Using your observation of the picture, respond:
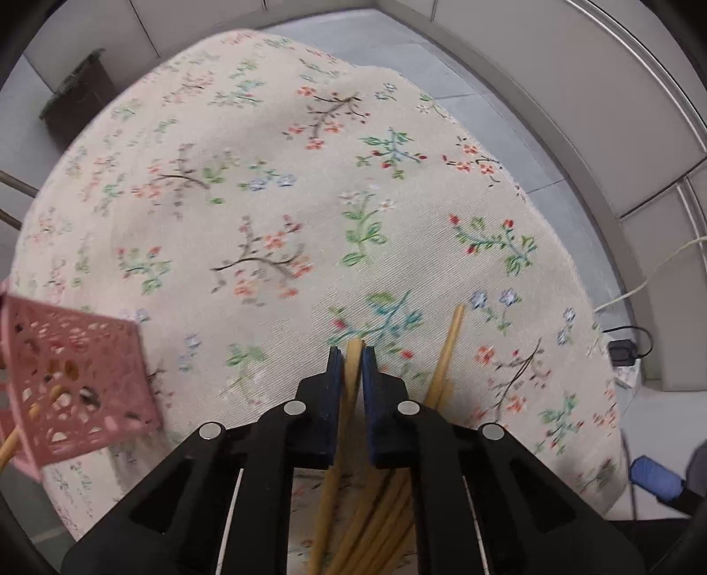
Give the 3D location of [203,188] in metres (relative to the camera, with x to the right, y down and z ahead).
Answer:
(-0.095, -0.064, 0.145)

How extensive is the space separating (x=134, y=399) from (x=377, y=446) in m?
0.136

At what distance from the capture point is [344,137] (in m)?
0.154

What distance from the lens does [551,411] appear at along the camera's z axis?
4.64 inches

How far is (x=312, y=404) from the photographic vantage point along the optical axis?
0.085 m

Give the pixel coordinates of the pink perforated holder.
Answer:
(75, 389)

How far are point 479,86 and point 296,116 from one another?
675 millimetres

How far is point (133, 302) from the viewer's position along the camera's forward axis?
0.439 ft

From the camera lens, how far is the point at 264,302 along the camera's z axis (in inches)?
5.23

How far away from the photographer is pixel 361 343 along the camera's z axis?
5.01 inches

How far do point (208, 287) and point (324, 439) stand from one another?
0.106 m

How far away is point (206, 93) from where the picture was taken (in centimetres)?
16.0

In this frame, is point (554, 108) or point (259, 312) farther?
point (554, 108)

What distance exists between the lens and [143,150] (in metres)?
0.150

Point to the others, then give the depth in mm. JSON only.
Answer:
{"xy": [446, 354], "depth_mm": 127}

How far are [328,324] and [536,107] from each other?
0.677 m

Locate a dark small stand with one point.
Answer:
(75,102)

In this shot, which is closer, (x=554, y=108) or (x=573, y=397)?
(x=573, y=397)

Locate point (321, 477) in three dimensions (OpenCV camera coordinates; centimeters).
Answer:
(-1.6, 9.6, 11.4)

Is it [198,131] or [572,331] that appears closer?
[572,331]
